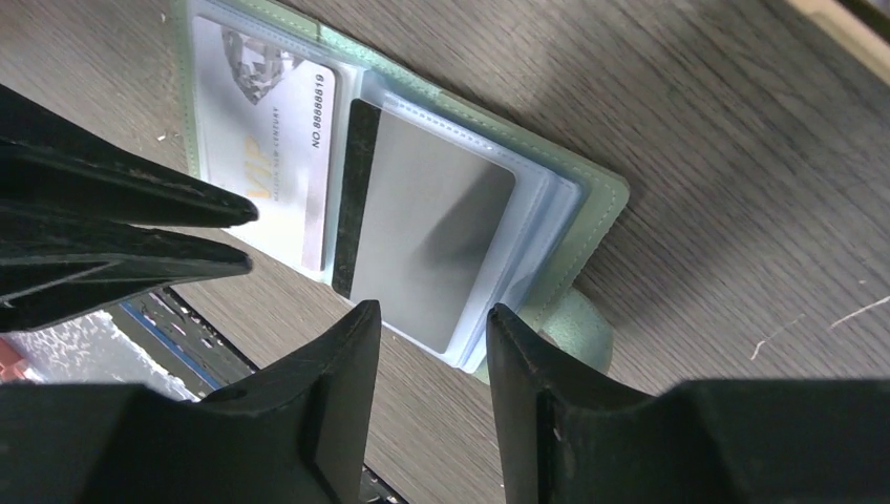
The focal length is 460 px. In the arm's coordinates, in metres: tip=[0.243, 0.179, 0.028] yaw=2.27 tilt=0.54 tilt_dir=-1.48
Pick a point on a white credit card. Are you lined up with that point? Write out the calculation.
White credit card: at (263, 91)
Spot straight below the gripper: (447, 290)
Gap right in the image ≈ -0.066 m
Gap up in the image ≈ 0.062 m
Image right, in the arm's axes = (cos(yaw), sin(yaw)) = (cos(2.27), sin(2.27)) = (-0.644, 0.765)
Image up, in the arm's axes = (-sin(yaw), cos(yaw)) = (-0.765, -0.644)
Move = gap right × image right + gap up × image up = -0.066 × (-0.644, 0.765) + 0.062 × (-0.765, -0.644) = (-0.005, -0.090) m
Goal = tip + move = (0.243, 0.179) + (-0.005, -0.090) = (0.238, 0.089) m
Distance to move = √((-0.005)² + (-0.090)²) = 0.090 m
Lined up (within 0.02 m)? 0.090 ≥ 0.02, so no
